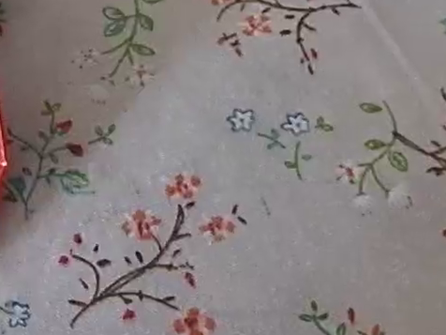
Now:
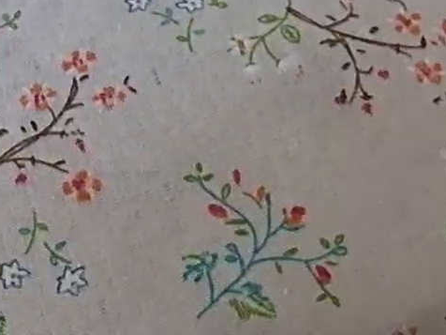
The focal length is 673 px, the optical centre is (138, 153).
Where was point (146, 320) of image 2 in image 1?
out of view
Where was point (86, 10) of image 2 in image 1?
[188, 129]
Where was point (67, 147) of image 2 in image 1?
[176, 282]
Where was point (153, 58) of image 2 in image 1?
[261, 186]
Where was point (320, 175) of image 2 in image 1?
[432, 312]
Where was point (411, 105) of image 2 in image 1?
out of view
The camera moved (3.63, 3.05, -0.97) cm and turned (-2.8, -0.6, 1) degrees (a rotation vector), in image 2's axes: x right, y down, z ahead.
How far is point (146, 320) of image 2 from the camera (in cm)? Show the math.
Same point in image 1: out of view, so can't triangulate
Estimated depth ≈ 18.2 cm
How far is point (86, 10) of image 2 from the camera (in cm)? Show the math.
Same point in image 1: (188, 129)
Lens distortion: small
Without the rotation = (188, 129) rotated by (2.8, 0.6, -1) degrees = (195, 95)
Parallax in x = 195 - 86 = 109 px
Pixels from centre = 195 - 138 = 57 px
Depth = (focal length × move right - pixels from centre × move ahead) / parallax = (673 × 3.63 - 57 × (-0.97)) / 109 = (2442.99 - (-55.29)) / 109 = 2498.28 / 109 = 22.9 cm
